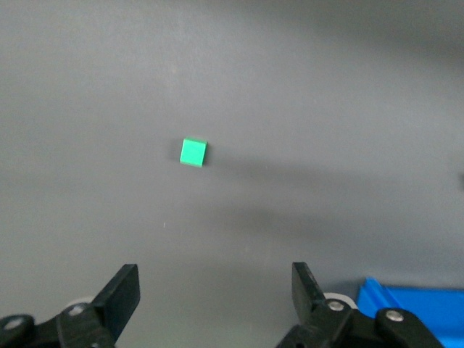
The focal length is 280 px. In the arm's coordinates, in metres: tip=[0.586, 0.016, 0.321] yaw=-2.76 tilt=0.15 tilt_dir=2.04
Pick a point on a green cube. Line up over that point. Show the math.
Green cube: at (193, 148)
Spot straight below the gripper: (225, 168)
Error right in the picture ≈ -0.048 m
Error up in the picture ≈ 0.040 m
Picture right, in the arm's axes = (cos(yaw), sin(yaw)) = (cos(-2.76), sin(-2.76)) = (-0.928, -0.372)
Picture up, in the arm's axes = (-sin(yaw), cos(yaw)) = (0.372, -0.928)
Move = error right · picture right + error up · picture up = -0.048 · (-0.928, -0.372) + 0.040 · (0.372, -0.928) = (0.059, -0.019) m
Goal = tip + move = (0.586, 0.016) + (0.059, -0.019) = (0.645, -0.003) m
Length of the move = √(0.059² + (-0.019)²) = 0.062 m
Lined up before the move (within 0.02 m)? 0.062 ≥ 0.02, so no
